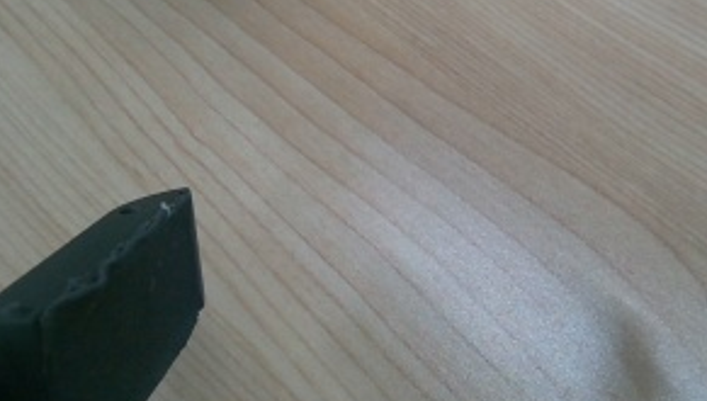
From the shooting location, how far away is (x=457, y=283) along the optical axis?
12.4 centimetres

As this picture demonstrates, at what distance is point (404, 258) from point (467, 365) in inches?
1.13

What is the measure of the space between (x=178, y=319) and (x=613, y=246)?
0.315 feet

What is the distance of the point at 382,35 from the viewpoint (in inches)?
6.40

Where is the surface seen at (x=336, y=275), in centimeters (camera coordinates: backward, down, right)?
(-12.9, 1.8, -0.4)

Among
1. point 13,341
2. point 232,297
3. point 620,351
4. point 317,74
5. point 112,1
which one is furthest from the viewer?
point 112,1

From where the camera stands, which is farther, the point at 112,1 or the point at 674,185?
the point at 112,1

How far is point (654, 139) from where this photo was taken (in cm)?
13.2

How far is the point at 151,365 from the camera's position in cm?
7.9

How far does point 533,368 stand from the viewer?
4.43 inches

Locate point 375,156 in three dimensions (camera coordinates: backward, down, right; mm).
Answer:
(-143, -12, 6)

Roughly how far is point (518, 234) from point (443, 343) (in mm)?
32

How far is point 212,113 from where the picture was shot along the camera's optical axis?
0.158m

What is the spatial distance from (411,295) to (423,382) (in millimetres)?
20

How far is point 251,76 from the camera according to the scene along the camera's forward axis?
16.2cm

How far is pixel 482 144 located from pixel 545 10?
0.177 feet

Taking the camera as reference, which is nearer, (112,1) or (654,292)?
(654,292)

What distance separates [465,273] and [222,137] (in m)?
0.078

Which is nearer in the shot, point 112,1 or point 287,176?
point 287,176

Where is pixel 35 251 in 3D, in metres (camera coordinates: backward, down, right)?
(-0.145, 0.013, -0.082)

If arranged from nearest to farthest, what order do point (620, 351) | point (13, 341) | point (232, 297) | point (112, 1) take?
1. point (13, 341)
2. point (620, 351)
3. point (232, 297)
4. point (112, 1)

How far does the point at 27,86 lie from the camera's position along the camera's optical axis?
0.572 feet

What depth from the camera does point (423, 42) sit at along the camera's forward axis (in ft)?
0.521
